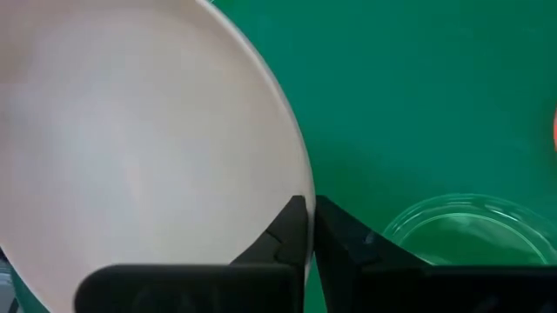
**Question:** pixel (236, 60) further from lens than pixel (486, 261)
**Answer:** No.

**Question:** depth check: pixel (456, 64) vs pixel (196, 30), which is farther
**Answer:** pixel (456, 64)

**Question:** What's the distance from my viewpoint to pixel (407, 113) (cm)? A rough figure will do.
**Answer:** 27

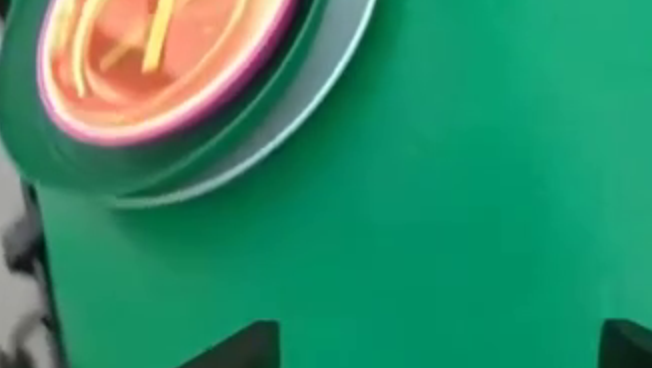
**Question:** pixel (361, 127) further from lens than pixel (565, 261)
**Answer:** Yes.

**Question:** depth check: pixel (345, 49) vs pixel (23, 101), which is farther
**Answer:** pixel (23, 101)

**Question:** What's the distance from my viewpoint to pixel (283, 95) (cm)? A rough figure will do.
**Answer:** 35

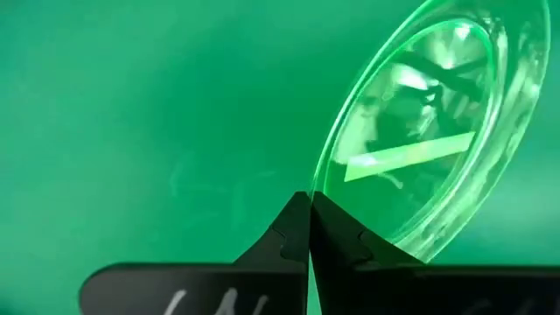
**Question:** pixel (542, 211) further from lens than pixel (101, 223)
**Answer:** Yes.

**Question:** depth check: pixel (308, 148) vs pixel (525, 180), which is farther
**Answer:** pixel (525, 180)

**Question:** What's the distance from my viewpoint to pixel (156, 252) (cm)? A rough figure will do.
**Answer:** 19

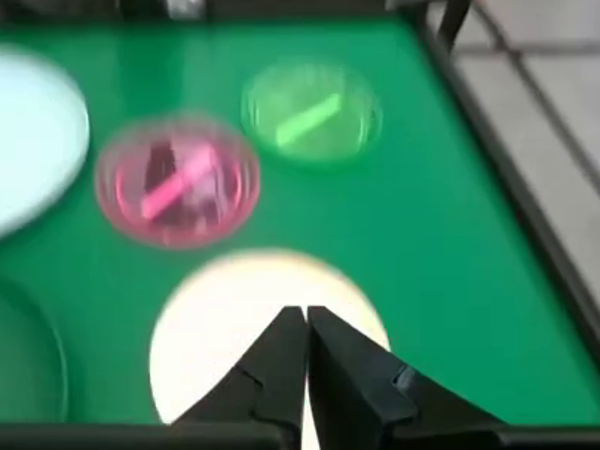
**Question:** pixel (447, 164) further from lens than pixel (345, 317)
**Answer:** Yes.

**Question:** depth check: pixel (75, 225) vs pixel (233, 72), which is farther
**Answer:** pixel (233, 72)

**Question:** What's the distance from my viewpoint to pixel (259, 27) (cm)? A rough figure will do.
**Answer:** 63

